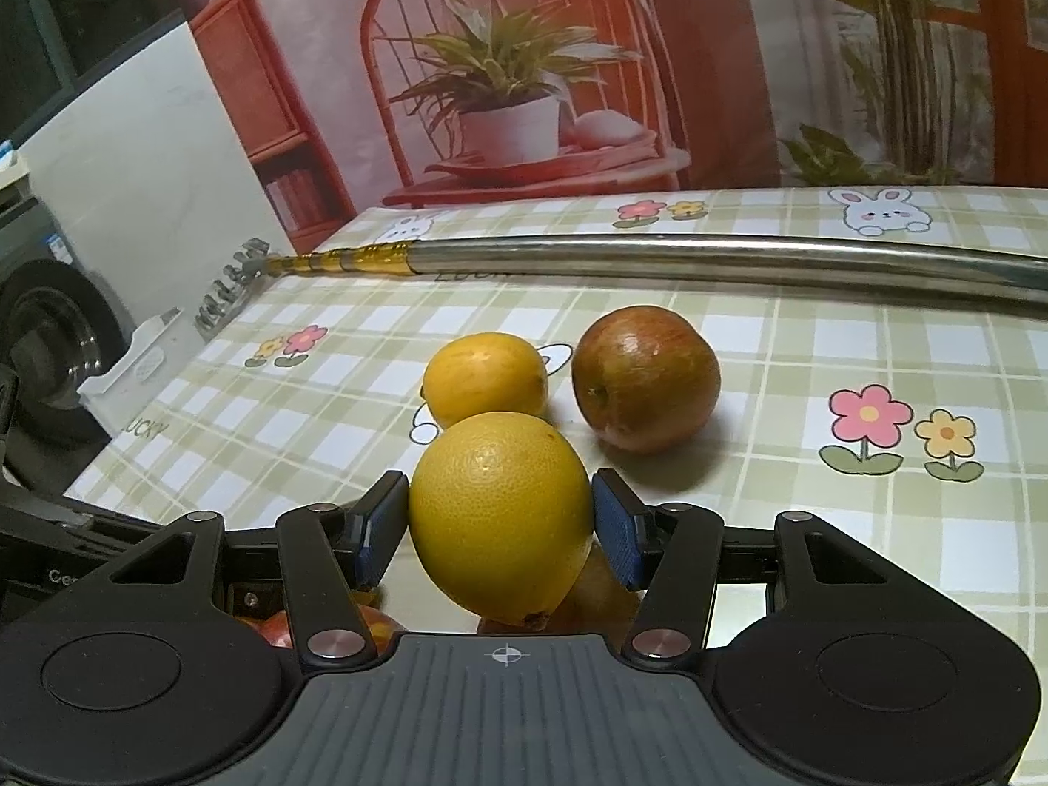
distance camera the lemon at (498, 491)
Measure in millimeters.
I'd estimate 126 mm.
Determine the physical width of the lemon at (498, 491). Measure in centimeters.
Close to 4.6 cm.
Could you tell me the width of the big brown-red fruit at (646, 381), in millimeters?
I'd put it at 62 mm.
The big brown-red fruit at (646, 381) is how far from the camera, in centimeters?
Depth: 21.7 cm.
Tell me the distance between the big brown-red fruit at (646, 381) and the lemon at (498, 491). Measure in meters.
My estimate is 0.110 m.
